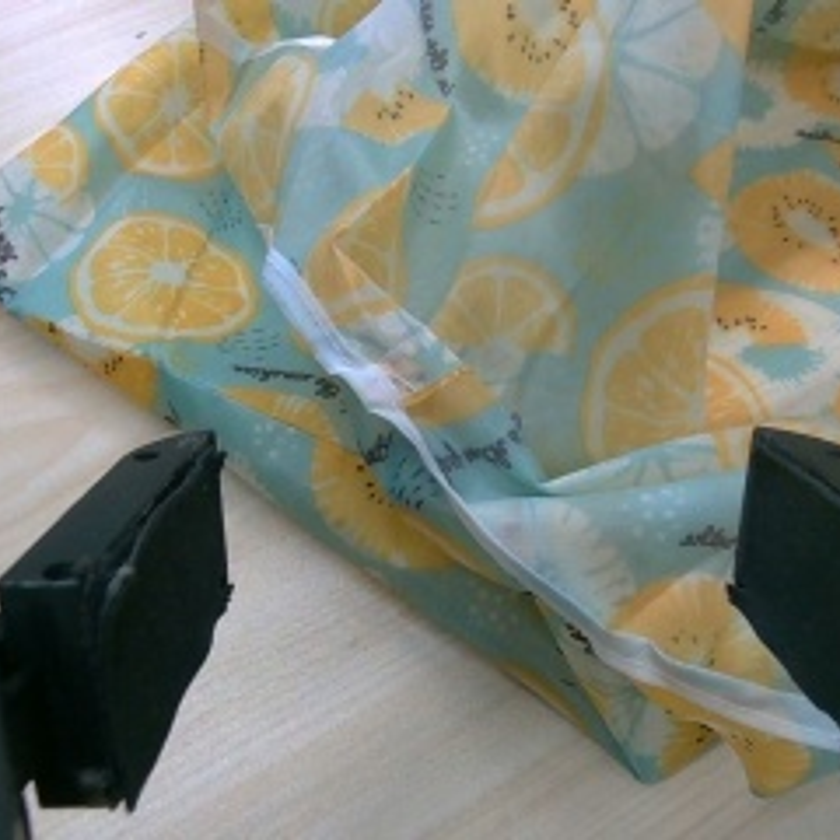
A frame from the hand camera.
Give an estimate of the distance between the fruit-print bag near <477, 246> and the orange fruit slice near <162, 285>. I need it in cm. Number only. 10.9
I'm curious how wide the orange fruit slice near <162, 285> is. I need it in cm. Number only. 5.3
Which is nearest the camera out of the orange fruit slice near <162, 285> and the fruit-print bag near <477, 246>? fruit-print bag
